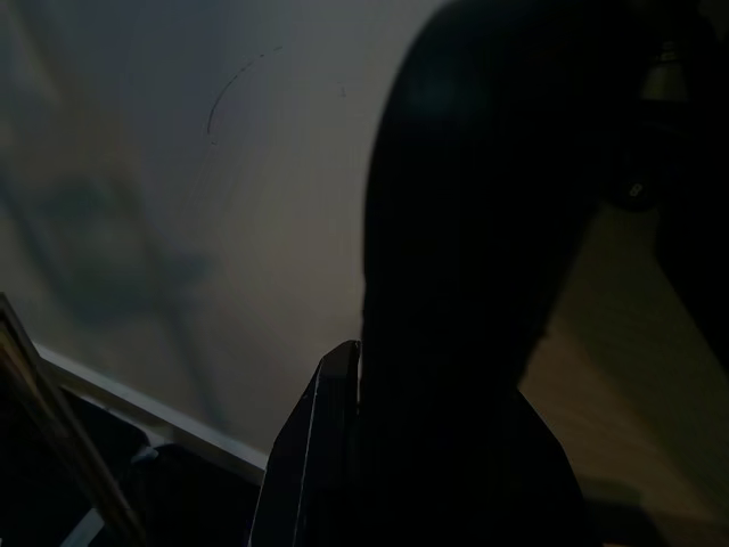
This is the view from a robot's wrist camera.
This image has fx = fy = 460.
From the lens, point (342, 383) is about 9 cm away.
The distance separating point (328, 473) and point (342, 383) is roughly 2 cm.
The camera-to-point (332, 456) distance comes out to 7 cm.
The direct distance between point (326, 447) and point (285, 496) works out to 1 cm.
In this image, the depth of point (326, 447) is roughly 7 cm.
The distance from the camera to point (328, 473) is 7 cm.
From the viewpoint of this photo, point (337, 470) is 7 cm away.
